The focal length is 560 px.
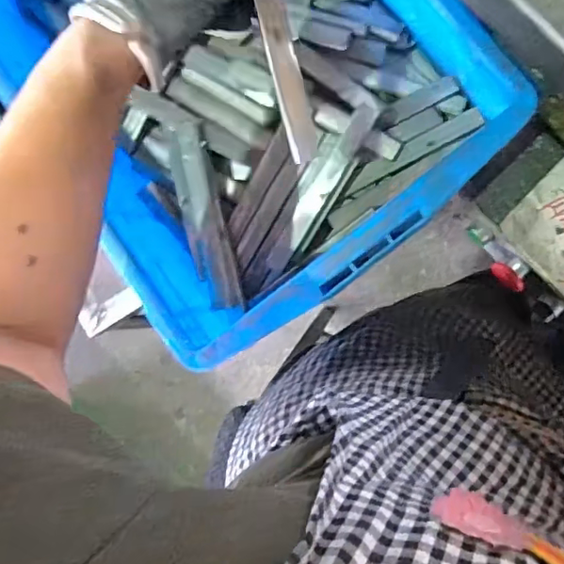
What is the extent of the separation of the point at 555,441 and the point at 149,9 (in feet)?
1.236

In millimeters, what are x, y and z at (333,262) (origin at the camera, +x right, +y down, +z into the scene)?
(45, -17, 444)

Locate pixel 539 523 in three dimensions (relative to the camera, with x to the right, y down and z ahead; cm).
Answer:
(14.3, 13.2, 29.4)

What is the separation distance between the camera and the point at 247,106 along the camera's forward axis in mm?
550

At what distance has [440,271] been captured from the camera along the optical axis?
1193 millimetres

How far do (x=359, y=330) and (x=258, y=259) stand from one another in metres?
0.122

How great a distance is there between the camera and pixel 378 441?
287 mm

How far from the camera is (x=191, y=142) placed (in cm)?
54.6

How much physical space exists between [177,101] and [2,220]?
0.286m

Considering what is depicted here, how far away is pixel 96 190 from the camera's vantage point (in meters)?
0.367

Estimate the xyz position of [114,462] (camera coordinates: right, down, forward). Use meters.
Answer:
(-0.061, 0.068, 0.231)

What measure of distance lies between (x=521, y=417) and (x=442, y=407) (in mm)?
84

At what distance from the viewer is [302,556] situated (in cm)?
17.7

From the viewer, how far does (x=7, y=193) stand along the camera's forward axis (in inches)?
12.62

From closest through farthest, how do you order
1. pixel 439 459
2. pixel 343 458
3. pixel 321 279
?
1. pixel 343 458
2. pixel 439 459
3. pixel 321 279

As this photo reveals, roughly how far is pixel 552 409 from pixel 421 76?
35.5 centimetres

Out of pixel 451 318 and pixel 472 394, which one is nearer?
pixel 472 394

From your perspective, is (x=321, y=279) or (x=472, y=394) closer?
(x=472, y=394)

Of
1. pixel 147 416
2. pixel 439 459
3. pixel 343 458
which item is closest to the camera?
pixel 343 458

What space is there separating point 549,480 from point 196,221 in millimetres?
377

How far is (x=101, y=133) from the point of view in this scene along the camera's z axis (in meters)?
0.358

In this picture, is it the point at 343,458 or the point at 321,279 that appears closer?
the point at 343,458

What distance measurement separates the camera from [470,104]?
516 millimetres
